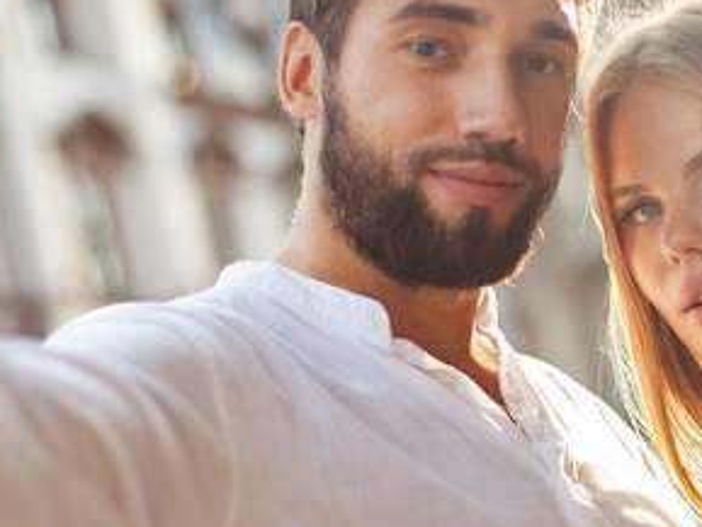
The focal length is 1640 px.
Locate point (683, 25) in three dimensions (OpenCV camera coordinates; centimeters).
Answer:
(57, -41, 277)

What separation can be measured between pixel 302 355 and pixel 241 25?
21885 mm

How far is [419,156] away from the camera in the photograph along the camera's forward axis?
2378mm

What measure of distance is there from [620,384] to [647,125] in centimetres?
84

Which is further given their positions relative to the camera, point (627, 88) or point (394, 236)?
point (627, 88)

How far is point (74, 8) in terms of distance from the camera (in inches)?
818

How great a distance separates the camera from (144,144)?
2090 centimetres

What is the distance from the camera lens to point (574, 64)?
8.35ft

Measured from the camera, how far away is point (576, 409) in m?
2.70

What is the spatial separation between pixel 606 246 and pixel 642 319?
0.19 m

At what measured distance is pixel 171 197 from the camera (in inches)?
826

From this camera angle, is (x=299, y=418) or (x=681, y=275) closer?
(x=299, y=418)

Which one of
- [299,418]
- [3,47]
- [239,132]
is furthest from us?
[239,132]

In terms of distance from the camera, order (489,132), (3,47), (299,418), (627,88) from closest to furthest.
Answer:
(299,418) < (489,132) < (627,88) < (3,47)

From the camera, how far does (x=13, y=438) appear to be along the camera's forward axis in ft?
4.47

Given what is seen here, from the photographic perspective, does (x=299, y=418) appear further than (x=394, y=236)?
No

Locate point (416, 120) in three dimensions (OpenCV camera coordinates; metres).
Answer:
(0.09, -0.21, 2.38)

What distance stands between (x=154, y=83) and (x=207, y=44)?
5.91ft

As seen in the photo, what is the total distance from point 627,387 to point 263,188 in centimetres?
1938

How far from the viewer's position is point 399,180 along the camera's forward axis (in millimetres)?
2380

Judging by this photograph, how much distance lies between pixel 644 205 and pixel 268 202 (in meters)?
20.1

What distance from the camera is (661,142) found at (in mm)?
2734

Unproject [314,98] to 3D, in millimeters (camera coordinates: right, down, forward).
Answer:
(-56, -257, 2581)
